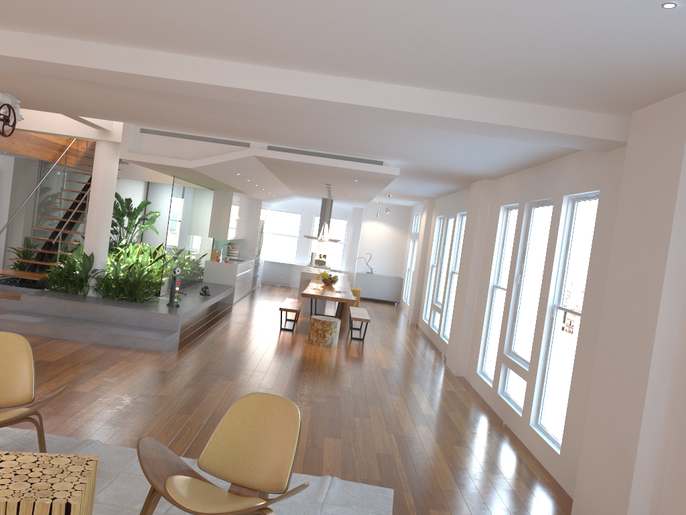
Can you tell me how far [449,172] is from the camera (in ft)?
25.6

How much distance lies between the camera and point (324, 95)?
4.13 metres

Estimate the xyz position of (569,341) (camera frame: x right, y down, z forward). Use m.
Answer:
(1.92, 0.71, 5.03)

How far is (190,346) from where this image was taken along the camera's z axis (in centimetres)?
777

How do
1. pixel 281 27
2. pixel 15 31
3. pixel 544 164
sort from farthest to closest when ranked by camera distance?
1. pixel 544 164
2. pixel 15 31
3. pixel 281 27

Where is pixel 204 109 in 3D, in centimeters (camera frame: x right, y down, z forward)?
(-130, -139, 559)

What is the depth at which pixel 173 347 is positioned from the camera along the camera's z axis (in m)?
7.60

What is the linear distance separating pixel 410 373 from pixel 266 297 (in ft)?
21.9

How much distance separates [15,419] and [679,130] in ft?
13.9

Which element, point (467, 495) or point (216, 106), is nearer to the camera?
point (467, 495)

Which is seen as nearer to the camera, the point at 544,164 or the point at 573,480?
the point at 573,480

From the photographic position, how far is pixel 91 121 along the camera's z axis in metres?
7.62

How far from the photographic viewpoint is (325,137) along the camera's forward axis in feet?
20.7

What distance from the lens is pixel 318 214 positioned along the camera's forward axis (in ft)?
56.5

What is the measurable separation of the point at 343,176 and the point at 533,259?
10.5 ft

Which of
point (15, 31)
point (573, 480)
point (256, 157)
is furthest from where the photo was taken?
point (256, 157)

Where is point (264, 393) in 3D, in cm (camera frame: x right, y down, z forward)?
(-46, 80, 349)

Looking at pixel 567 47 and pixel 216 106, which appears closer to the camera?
pixel 567 47

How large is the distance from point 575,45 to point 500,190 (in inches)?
185

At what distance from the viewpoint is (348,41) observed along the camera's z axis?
334 cm

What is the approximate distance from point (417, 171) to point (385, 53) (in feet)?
15.5

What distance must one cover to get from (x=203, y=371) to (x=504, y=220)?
4.06 m

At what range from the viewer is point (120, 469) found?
12.7 ft
